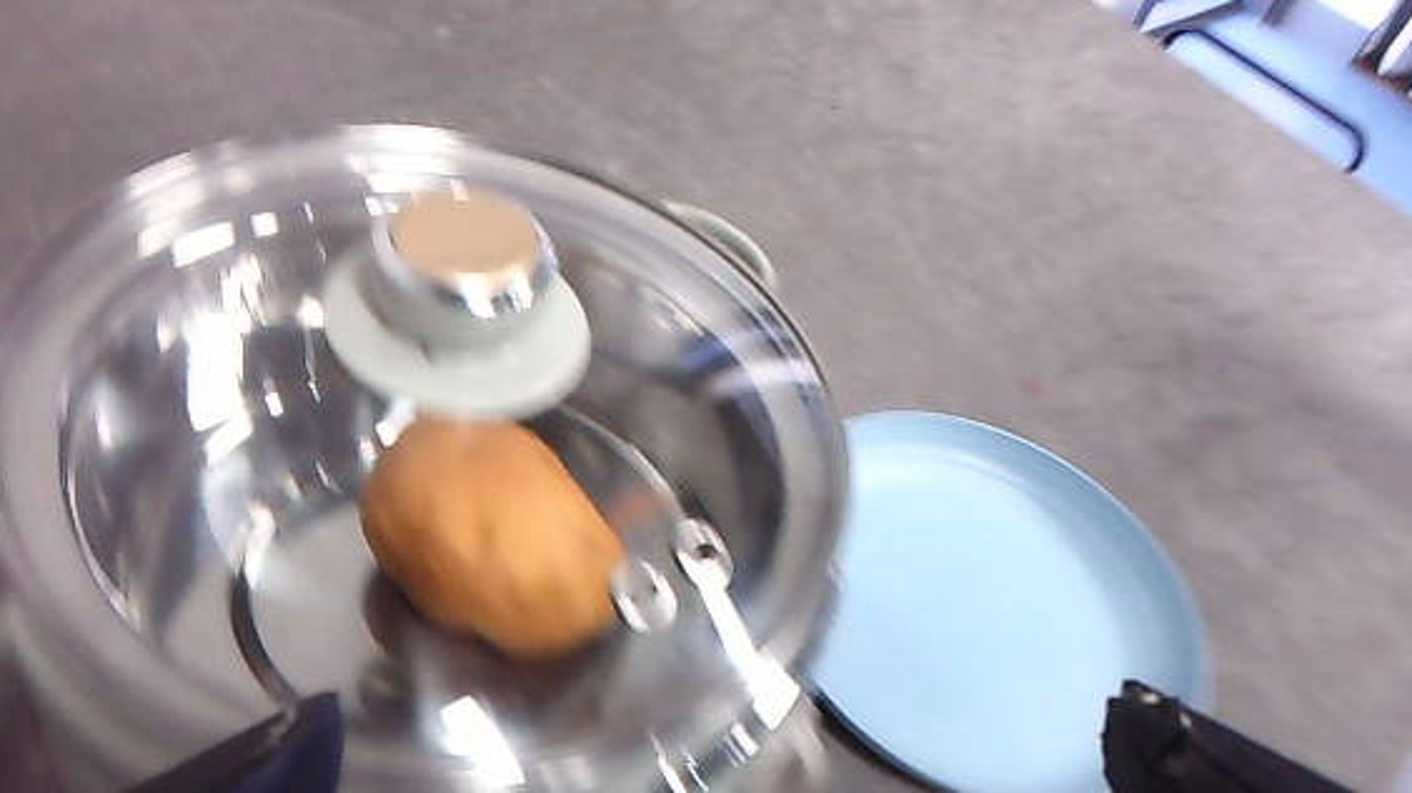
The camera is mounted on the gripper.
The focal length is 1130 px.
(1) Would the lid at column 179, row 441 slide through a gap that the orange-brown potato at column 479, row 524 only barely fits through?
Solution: no
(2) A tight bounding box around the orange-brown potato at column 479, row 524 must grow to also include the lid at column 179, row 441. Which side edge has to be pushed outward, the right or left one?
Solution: left
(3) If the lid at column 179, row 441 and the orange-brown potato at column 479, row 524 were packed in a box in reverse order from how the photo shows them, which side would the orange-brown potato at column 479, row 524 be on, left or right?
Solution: left
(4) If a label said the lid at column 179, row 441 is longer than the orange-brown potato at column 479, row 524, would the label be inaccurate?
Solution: no
